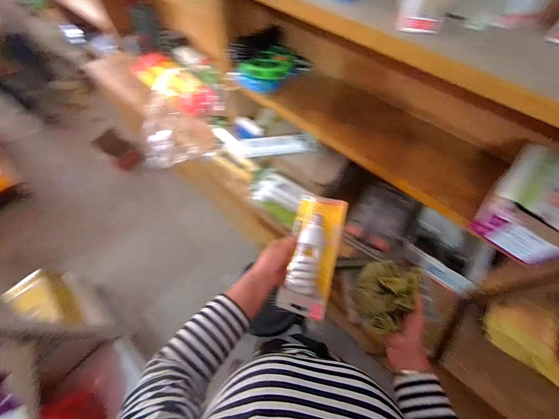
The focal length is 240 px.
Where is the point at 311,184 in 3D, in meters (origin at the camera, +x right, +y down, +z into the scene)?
(0.099, -0.077, 0.750)

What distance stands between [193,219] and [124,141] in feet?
2.730

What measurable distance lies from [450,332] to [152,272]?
4.636ft

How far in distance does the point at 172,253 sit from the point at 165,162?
65.1 cm

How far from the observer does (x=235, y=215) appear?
1400mm

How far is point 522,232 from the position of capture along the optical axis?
423 mm

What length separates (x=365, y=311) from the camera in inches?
17.27

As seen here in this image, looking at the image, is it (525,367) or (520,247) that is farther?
(525,367)

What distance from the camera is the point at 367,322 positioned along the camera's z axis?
434mm

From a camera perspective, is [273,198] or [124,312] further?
[124,312]

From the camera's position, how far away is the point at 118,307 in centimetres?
127.2

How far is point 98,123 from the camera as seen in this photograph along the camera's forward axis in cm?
186.1

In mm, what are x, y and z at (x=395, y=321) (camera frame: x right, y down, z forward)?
(207, 200, 423)

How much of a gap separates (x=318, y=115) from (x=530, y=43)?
1.710 feet

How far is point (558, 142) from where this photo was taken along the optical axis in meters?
0.511

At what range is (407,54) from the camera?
41.4 cm

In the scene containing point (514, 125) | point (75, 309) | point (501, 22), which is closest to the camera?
point (501, 22)

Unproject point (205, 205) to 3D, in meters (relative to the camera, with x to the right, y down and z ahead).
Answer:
(-0.476, -0.025, 1.523)

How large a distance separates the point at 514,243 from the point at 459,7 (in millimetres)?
426

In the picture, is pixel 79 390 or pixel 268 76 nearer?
pixel 268 76

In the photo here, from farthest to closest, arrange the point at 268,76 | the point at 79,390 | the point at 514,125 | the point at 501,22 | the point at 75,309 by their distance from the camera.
the point at 75,309 → the point at 79,390 → the point at 268,76 → the point at 514,125 → the point at 501,22

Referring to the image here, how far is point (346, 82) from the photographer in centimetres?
77.2

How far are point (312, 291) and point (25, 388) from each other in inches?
29.56
